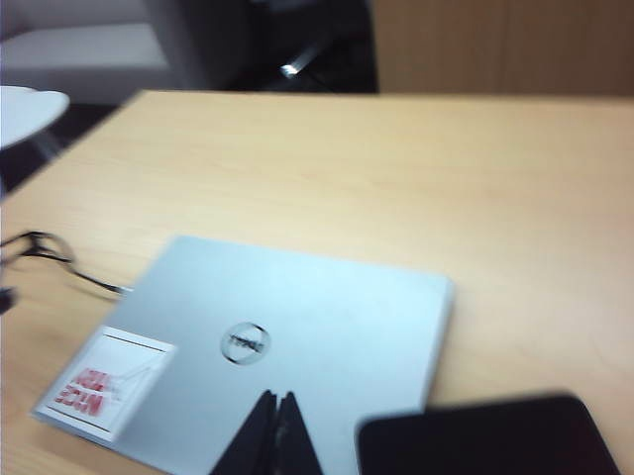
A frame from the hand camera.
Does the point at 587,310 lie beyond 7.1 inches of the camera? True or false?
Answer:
True.
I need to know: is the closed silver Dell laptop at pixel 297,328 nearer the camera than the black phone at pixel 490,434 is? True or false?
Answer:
False.
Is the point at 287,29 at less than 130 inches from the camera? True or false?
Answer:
True.
